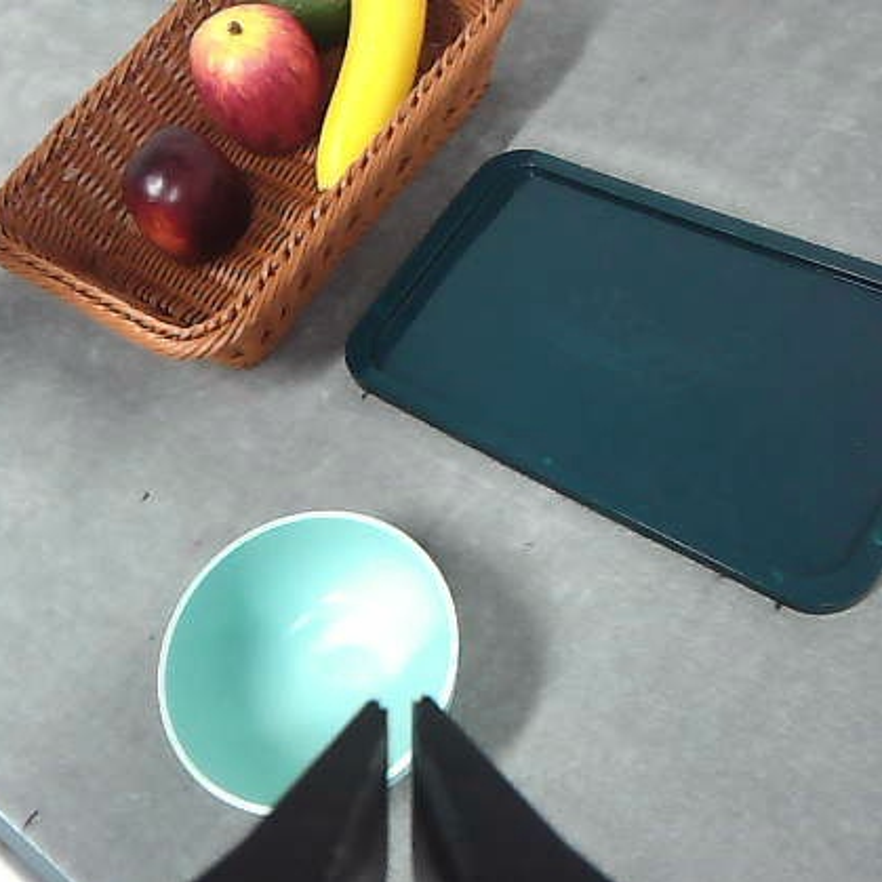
Q: In the frame, is the dark tray at (754, 394) right or left of the jaws?
A: right
Q: Given the fingertips' 50 cm straight-line range, does the teal bowl at (321, 615) lie out of range?
A: No.
Q: Does 10 cm of forward motion overshoot the dark tray at (754, 394), in terms of where the gripper's fingertips end up?
A: No.
Q: in the photo, does the teal bowl at (321, 615) have to go down or up to get to the dark tray at (754, 394)?
A: up
